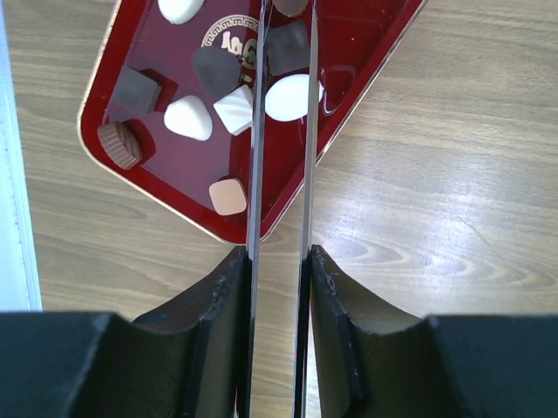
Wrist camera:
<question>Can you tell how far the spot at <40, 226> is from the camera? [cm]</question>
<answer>31.6 centimetres</answer>
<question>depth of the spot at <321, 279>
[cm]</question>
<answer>10.6 centimetres</answer>
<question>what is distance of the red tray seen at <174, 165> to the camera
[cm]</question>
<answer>27.2 centimetres</answer>
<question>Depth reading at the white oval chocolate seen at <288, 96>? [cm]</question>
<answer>22.4 centimetres</answer>
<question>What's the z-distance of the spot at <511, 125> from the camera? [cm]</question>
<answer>22.8 centimetres</answer>
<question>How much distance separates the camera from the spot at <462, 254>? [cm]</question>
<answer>26.3 centimetres</answer>
